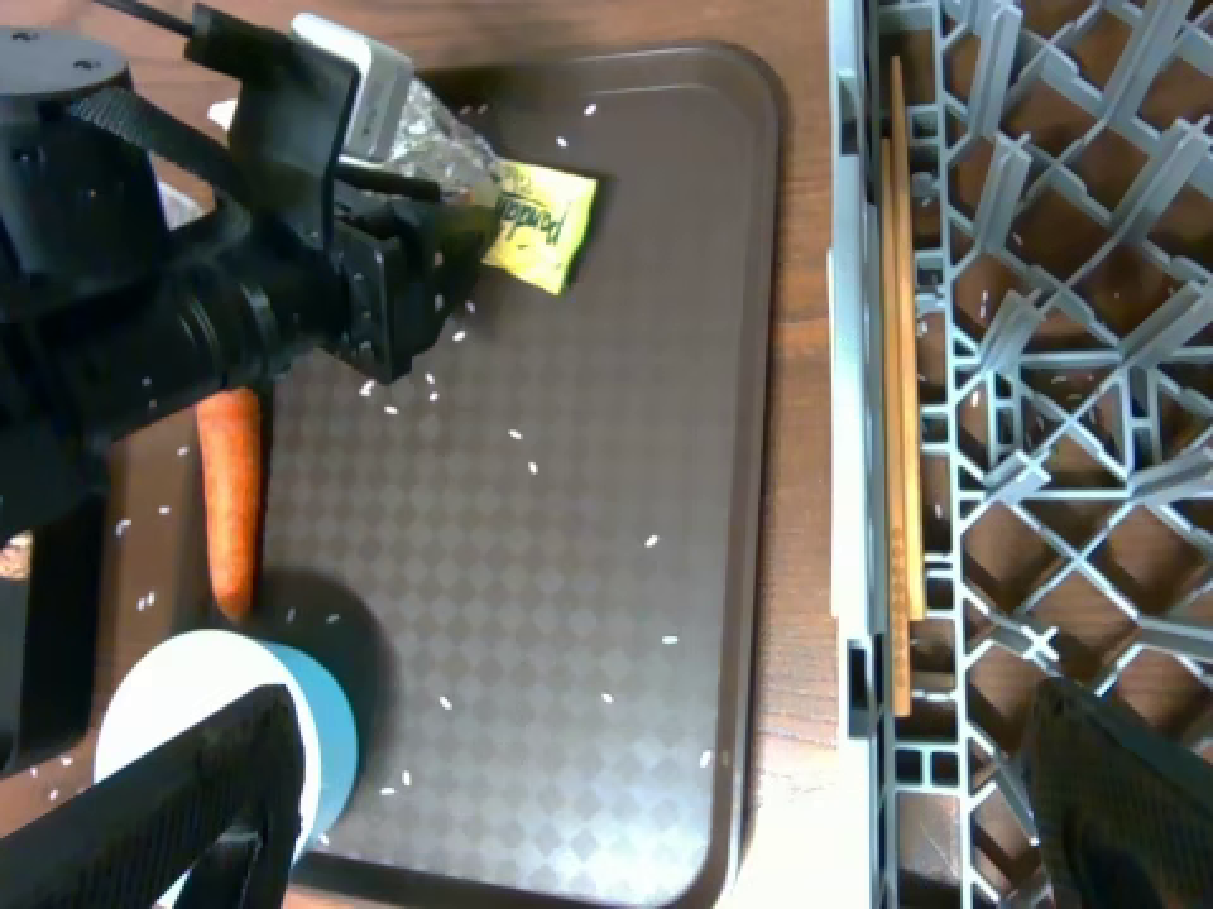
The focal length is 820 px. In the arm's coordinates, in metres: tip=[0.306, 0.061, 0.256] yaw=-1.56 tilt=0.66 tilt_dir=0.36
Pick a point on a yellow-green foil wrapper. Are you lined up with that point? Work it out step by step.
Yellow-green foil wrapper: at (531, 225)
Spot straight below the gripper: (831, 644)
Offset right in the image ≈ -0.136 m
Offset up in the image ≈ 0.197 m
Image right, in the arm's axes = (cos(yaw), sin(yaw)) = (cos(-1.56), sin(-1.56)) = (0.011, -1.000)
Image up, in the arm's axes = (-sin(yaw), cos(yaw)) = (1.000, 0.011)
Move = offset right × image right + offset up × image up = -0.136 × (0.011, -1.000) + 0.197 × (1.000, 0.011) = (0.196, 0.138) m
Target = tip + move = (0.306, 0.061) + (0.196, 0.138) = (0.502, 0.199) m
Distance to move = √(0.196² + 0.138²) = 0.240 m
Lined up (within 0.02 m)? 0.240 ≥ 0.02, so no
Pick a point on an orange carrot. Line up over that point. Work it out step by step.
Orange carrot: at (231, 501)
Spot straight below the gripper: (831, 644)
Offset right in the image ≈ -0.291 m
Offset up in the image ≈ 0.066 m
Image right, in the arm's axes = (cos(yaw), sin(yaw)) = (cos(-1.56), sin(-1.56)) = (0.011, -1.000)
Image up, in the arm's axes = (-sin(yaw), cos(yaw)) = (1.000, 0.011)
Move = offset right × image right + offset up × image up = -0.291 × (0.011, -1.000) + 0.066 × (1.000, 0.011) = (0.063, 0.292) m
Target = tip + move = (0.306, 0.061) + (0.063, 0.292) = (0.369, 0.353) m
Distance to move = √(0.063² + 0.292²) = 0.299 m
Lined up already (within 0.02 m)? 0.299 ≥ 0.02, so no
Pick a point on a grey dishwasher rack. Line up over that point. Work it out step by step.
Grey dishwasher rack: at (1133, 380)
Spot straight below the gripper: (831, 644)
Offset right in the image ≈ 0.122 m
Offset up in the image ≈ 0.104 m
Image right, in the arm's axes = (cos(yaw), sin(yaw)) = (cos(-1.56), sin(-1.56)) = (0.011, -1.000)
Image up, in the arm's axes = (-sin(yaw), cos(yaw)) = (1.000, 0.011)
Move = offset right × image right + offset up × image up = 0.122 × (0.011, -1.000) + 0.104 × (1.000, 0.011) = (0.105, -0.121) m
Target = tip + move = (0.306, 0.061) + (0.105, -0.121) = (0.411, -0.060) m
Distance to move = √(0.105² + (-0.121)²) = 0.160 m
Lined up already (within 0.02 m)? 0.160 ≥ 0.02, so no
